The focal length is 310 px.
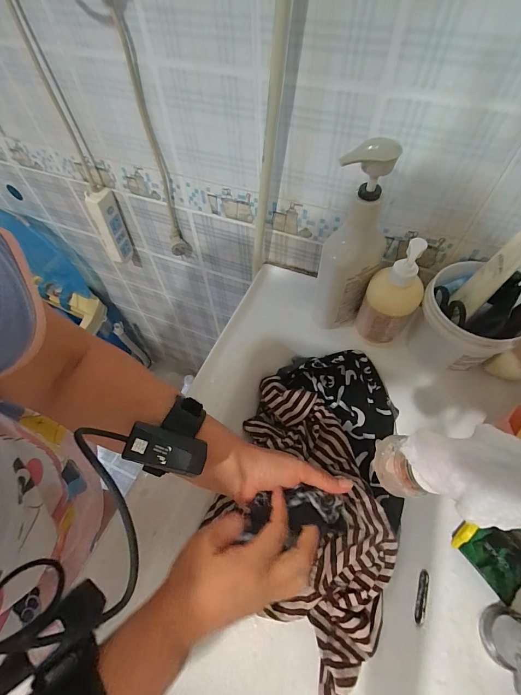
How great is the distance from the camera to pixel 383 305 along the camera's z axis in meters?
0.420

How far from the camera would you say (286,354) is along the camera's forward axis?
551 mm

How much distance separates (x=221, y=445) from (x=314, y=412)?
255 mm

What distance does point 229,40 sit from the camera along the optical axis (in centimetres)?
37.1

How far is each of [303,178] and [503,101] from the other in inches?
9.03

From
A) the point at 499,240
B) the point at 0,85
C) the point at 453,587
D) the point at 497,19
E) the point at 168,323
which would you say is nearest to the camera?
the point at 497,19

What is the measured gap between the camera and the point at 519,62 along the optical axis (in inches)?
10.71

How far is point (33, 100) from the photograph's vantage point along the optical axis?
1.797 ft

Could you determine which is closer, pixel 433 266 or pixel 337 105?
pixel 337 105

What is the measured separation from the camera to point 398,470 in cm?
20.8

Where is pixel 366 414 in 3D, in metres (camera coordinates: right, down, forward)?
(0.179, 0.114, 0.526)

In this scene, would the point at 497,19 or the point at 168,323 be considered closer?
the point at 497,19

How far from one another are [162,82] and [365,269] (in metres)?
0.394

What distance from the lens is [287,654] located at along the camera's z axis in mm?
412

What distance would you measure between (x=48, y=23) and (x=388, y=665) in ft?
3.186

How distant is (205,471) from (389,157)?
353mm

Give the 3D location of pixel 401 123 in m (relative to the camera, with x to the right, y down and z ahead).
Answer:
(0.157, -0.249, 0.347)

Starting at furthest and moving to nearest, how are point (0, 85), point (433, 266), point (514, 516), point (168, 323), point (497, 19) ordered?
point (168, 323) > point (0, 85) > point (433, 266) > point (497, 19) > point (514, 516)

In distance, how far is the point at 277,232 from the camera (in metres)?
0.551

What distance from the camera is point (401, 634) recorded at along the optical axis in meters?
0.405

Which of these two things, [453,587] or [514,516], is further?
[453,587]

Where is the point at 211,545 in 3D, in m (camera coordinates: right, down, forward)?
(-0.041, 0.166, 0.261)

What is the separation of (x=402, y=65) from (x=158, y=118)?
0.353 meters
